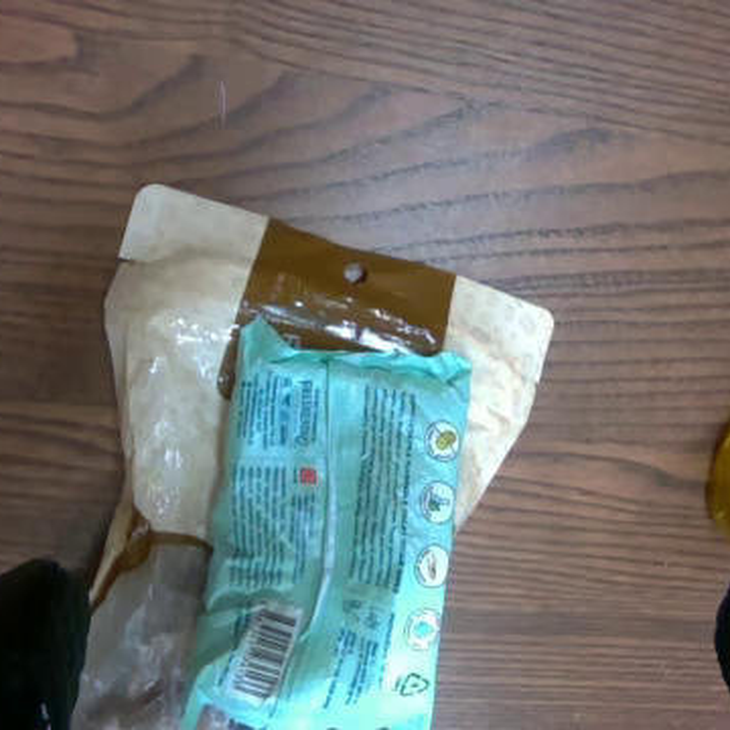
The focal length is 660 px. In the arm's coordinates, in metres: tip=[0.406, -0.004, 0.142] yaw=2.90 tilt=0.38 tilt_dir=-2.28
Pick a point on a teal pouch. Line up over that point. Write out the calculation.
Teal pouch: pixel (343, 436)
Going straight down, the gripper lands at: (327, 435)
Offset right in the picture: about 0.005 m
Offset up in the picture: about 0.000 m
Picture right, in the arm's axes = (cos(yaw), sin(yaw)) = (cos(2.90), sin(2.90)) = (-0.971, 0.239)
Picture up, in the arm's axes = (-sin(yaw), cos(yaw)) = (-0.239, -0.971)
Move = offset right * picture right + offset up * picture up = 0.005 * (-0.971, 0.239) + 0.000 * (-0.239, -0.971) = (-0.005, 0.001) m
Target = tip + move = (0.406, -0.004) + (-0.005, 0.001) = (0.401, -0.003) m
Length of the move = sqrt((-0.005)^2 + 0.001^2) = 0.005 m
Lined up already (within 0.02 m)? 0.005 < 0.02, so yes
